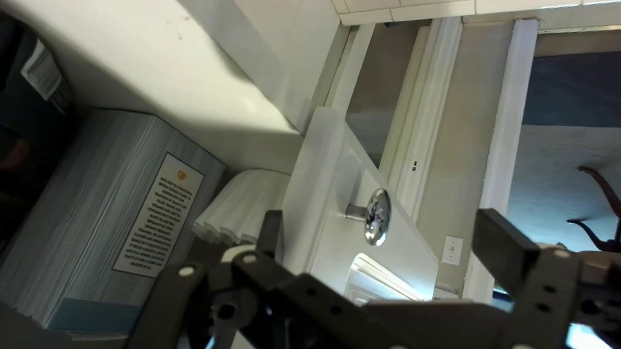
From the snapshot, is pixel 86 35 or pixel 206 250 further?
pixel 206 250

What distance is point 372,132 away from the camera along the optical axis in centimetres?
327.8

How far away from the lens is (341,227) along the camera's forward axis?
0.621ft

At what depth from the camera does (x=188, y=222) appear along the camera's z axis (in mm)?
261

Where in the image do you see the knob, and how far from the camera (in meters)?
(378, 216), 0.182 meters

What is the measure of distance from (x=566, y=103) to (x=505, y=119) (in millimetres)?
995

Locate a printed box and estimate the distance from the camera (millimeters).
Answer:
[141, 209], 225 millimeters

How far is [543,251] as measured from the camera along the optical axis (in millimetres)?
118

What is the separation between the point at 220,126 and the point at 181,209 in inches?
3.11

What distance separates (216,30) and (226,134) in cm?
9.8

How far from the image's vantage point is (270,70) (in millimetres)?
154

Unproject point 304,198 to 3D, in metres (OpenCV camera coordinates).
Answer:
(-0.004, 0.010, 0.166)

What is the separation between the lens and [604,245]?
3.604 metres

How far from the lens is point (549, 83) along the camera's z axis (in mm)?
2084

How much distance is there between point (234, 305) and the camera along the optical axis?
0.376 ft

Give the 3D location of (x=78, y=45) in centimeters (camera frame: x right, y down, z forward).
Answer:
(-10.9, -6.1, 16.5)

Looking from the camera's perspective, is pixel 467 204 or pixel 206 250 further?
pixel 467 204

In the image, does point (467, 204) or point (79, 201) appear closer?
point (79, 201)

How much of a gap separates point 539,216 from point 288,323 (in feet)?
15.188
